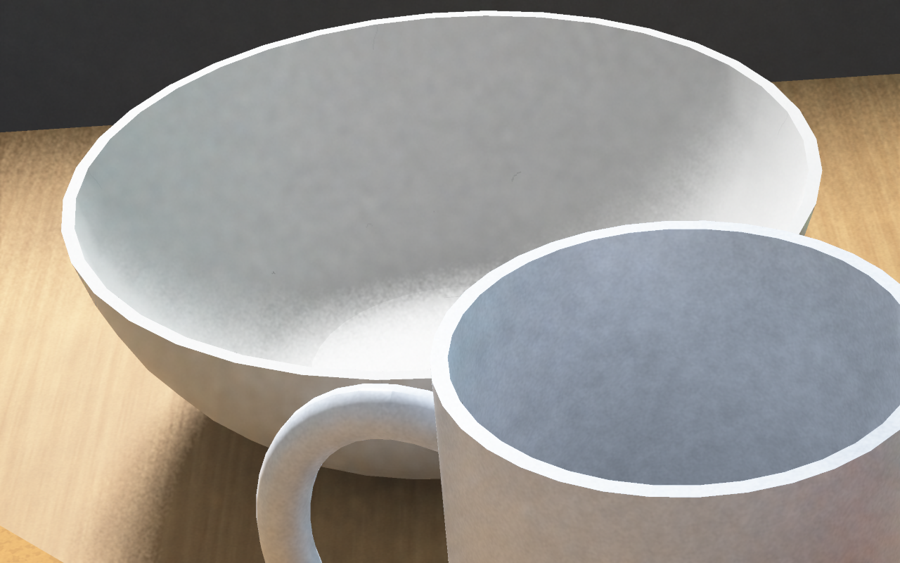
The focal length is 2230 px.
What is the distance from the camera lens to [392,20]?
1.928ft

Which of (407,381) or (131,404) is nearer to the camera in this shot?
(407,381)

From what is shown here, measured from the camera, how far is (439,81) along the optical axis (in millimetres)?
591

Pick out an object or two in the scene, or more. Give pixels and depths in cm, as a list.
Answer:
- bowl [401, 194]: 58.8 cm

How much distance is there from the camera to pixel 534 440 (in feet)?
1.373

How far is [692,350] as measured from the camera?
16.49 inches

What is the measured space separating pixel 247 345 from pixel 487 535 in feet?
0.640

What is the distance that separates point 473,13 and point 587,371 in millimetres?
192

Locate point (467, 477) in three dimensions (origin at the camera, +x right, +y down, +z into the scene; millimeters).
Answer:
(3, 32, 361)

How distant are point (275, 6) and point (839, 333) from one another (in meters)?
0.414

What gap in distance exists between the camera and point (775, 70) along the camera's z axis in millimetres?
792

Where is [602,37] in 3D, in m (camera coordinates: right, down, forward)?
(0.039, -0.063, 0.577)

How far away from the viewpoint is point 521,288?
0.401 metres

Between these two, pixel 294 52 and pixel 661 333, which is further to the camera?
pixel 294 52

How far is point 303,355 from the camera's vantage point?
21.65 inches

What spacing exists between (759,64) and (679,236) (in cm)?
39.6

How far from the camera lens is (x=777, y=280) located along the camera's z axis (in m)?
0.405

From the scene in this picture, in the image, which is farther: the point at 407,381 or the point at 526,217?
the point at 526,217
